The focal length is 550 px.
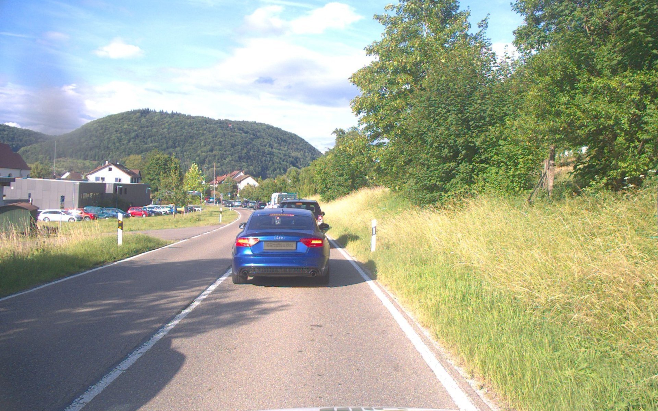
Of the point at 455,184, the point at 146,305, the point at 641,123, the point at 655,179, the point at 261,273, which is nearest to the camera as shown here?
the point at 146,305

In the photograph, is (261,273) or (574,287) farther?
(261,273)

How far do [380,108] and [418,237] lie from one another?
14.3 m

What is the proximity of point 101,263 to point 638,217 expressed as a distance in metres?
11.4

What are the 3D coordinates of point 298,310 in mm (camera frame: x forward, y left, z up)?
(7850, 507, -1464)

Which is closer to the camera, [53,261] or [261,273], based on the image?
[261,273]

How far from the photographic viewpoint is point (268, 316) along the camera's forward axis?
296 inches

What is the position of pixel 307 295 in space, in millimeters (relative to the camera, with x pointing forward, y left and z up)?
(9326, 448, -1498)

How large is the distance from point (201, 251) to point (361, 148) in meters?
18.1

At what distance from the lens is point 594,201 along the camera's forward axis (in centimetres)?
1221

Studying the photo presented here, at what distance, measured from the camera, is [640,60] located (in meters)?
12.8

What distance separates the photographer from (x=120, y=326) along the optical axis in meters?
6.72

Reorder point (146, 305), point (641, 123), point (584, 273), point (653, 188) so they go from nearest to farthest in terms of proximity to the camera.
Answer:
point (584, 273) → point (146, 305) → point (653, 188) → point (641, 123)

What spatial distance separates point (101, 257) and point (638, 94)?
12576 millimetres

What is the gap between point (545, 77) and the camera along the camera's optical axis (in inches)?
479

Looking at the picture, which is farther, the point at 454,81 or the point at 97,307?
the point at 454,81

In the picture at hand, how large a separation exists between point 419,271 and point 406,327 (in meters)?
3.64

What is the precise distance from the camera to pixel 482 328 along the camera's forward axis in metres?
6.10

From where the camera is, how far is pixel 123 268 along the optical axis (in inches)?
489

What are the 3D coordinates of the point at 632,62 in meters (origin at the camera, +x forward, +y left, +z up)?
(12.59, -6.78, 3.03)

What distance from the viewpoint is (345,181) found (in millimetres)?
64726

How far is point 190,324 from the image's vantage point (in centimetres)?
698

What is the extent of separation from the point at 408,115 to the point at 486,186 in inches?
318
